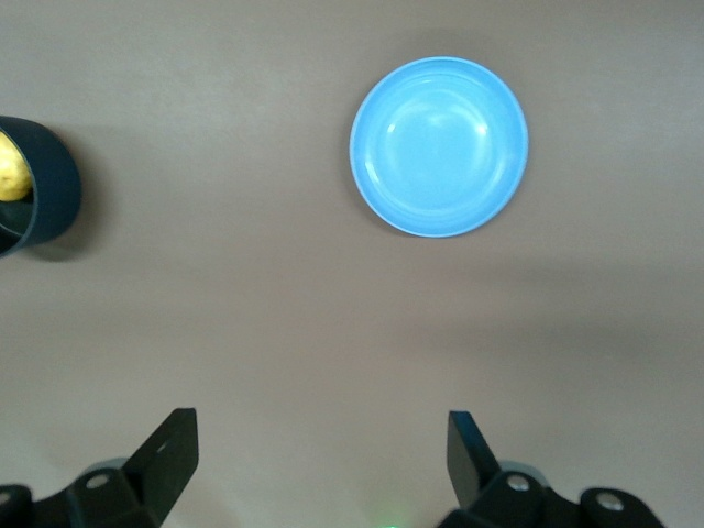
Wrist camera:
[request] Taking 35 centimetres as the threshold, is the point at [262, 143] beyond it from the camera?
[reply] yep
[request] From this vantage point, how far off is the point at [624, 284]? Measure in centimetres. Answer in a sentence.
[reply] From where the picture was taken, the point at [624, 284] is about 52.3 centimetres away.
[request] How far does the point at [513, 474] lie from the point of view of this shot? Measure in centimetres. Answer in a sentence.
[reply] The image puts the point at [513, 474] at a depth of 10.8 centimetres.
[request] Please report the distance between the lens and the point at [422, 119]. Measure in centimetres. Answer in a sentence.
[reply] Relative to the camera, the point at [422, 119] sits at a depth of 49.3 centimetres.
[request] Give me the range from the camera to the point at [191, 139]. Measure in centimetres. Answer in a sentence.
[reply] The camera is separated from the point at [191, 139] by 52.5 centimetres.
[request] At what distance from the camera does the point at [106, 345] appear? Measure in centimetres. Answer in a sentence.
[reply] Measured from the camera, the point at [106, 345] is 59.9 centimetres away.
